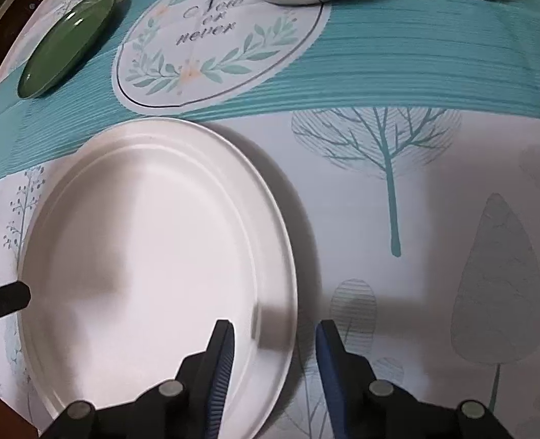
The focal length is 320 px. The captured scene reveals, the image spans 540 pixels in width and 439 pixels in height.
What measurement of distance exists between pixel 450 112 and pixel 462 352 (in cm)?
13.0

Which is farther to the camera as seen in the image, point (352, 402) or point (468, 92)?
point (468, 92)

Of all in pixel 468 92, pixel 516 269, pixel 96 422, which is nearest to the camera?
pixel 96 422

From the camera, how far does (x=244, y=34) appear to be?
206 mm

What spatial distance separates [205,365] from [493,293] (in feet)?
0.445

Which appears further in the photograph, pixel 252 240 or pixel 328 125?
pixel 328 125

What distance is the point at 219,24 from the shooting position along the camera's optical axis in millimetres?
218

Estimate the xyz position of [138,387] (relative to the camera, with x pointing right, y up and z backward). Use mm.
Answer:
(-70, -87, -137)

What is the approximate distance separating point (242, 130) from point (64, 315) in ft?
0.533

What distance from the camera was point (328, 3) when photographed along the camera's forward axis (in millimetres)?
194

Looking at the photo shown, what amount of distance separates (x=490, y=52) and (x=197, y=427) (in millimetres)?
253

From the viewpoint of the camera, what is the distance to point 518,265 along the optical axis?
12.1 centimetres

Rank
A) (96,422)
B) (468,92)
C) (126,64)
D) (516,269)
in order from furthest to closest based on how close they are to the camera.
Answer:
(126,64) → (468,92) → (516,269) → (96,422)

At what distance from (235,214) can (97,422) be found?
0.371 feet

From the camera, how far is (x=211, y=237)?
6.33 inches

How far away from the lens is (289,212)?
161 mm

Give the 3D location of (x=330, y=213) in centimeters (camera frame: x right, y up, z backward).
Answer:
(3.1, 0.3, -15.6)

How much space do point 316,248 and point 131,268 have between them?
9.9cm

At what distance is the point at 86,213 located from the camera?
196mm

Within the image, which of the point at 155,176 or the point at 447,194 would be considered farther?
the point at 155,176

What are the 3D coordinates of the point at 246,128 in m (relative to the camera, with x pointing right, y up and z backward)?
(-0.014, 0.055, -0.182)

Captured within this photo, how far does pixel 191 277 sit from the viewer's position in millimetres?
145

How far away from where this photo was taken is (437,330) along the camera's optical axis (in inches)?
4.98
